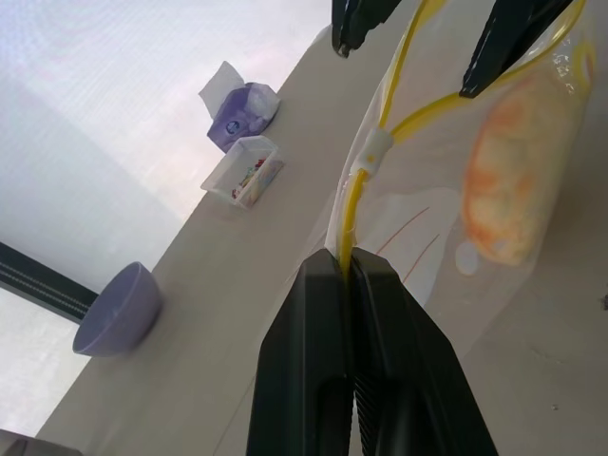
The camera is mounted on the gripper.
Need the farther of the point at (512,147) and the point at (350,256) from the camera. the point at (512,147)
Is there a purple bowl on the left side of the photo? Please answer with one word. Yes
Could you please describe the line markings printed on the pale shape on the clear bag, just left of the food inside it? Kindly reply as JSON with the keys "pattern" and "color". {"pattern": "thin slanted lines", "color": "reddish-brown"}
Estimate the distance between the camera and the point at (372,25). ~11 centimetres
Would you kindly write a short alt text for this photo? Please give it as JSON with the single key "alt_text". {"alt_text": "Black gripper fingers holding the yellow drawstring of a clear bag above a grey table, with a bowl, a small clear container and a tissue pack in the background."}
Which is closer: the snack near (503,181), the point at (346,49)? the point at (346,49)
